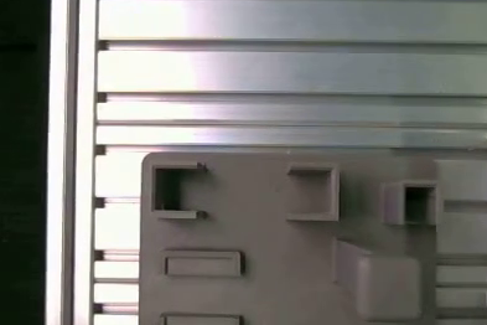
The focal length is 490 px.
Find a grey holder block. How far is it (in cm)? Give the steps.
Location: (383, 284)
Opposite edges: (377, 253), (377, 320)
Span in the image = 320 - 253 = 67 px
Real span ≈ 3.0 cm
Depth = focal length · real span / span in the image = 490 · 3.0 / 67 = 21.9 cm
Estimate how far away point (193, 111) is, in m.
0.371
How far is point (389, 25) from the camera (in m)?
0.368
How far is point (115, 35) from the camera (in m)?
0.372
